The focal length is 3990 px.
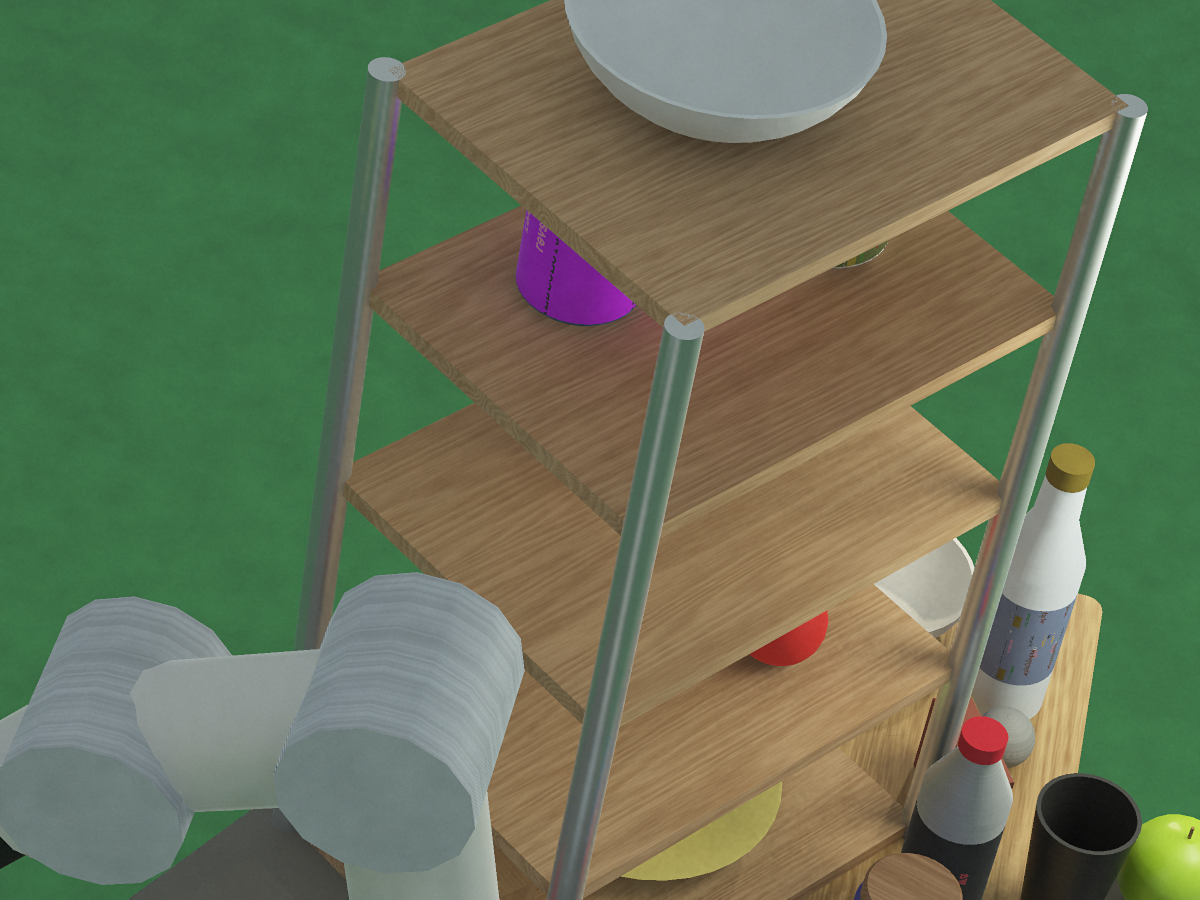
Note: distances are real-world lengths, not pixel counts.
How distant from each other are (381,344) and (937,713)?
5.183ft

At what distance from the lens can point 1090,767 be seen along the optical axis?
3.818m

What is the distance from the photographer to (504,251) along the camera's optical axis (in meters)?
2.345

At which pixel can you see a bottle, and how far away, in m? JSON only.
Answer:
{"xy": [964, 806], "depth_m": 2.545}

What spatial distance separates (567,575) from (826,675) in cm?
26.0

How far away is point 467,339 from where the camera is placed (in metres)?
2.285

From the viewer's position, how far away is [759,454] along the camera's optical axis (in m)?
2.250

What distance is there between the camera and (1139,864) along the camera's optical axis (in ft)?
8.668

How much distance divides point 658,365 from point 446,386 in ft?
6.522

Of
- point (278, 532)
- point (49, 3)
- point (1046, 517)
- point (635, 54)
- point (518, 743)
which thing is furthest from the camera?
point (49, 3)

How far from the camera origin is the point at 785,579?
240.4 centimetres

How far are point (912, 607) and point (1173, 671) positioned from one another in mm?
1127

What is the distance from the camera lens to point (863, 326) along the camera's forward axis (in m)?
2.342

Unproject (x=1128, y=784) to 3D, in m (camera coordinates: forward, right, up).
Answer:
(3.809, 0.505, -0.320)

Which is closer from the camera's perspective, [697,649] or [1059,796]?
[697,649]

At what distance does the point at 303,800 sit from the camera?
6.461 feet

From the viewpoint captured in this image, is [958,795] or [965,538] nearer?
[958,795]

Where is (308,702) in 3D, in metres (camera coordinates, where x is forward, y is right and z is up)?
(1.965, -0.144, -0.125)
